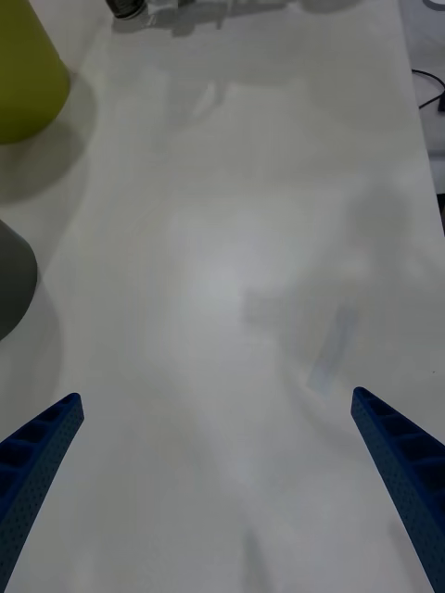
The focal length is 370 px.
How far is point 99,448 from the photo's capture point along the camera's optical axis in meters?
0.34

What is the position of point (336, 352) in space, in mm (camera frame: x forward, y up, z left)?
(330, -49, -104)

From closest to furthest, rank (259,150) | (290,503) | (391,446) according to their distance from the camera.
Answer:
1. (391,446)
2. (290,503)
3. (259,150)

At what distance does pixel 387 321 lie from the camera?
0.33 meters

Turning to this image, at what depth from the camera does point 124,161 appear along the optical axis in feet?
1.48

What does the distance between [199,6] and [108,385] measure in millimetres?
527

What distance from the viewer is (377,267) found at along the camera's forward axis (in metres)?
0.35

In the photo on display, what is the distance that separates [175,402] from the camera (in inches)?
13.57

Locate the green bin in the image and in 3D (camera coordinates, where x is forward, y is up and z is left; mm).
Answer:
[22,75], at (429, 265, 236)

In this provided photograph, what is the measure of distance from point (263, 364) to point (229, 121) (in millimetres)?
293

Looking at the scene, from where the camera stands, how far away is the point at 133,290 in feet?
1.29

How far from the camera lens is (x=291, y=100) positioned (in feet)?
1.40

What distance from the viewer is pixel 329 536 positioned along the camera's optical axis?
28.3 centimetres

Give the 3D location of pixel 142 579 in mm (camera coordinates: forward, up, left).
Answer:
(301, -235, 66)

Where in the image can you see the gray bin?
(12, 279)

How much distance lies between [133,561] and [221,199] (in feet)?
1.17

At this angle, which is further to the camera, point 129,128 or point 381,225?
point 129,128

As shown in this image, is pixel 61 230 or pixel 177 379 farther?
pixel 61 230

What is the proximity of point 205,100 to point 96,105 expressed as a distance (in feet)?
0.51
